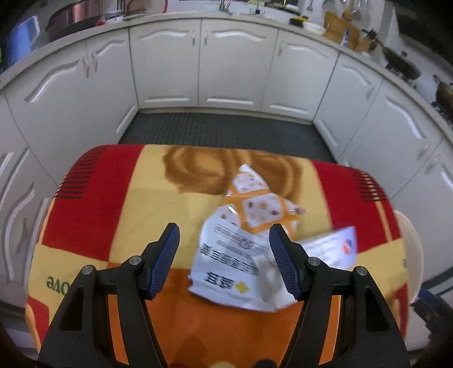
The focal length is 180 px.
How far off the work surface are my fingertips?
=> 1.7 in
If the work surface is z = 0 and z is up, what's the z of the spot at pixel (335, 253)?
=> 1.2 in
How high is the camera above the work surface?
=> 6.6 in
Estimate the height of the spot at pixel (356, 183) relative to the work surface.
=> 0.0 in
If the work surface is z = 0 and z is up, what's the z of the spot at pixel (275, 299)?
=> 1.1 in
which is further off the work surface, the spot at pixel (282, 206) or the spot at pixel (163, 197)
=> the spot at pixel (282, 206)
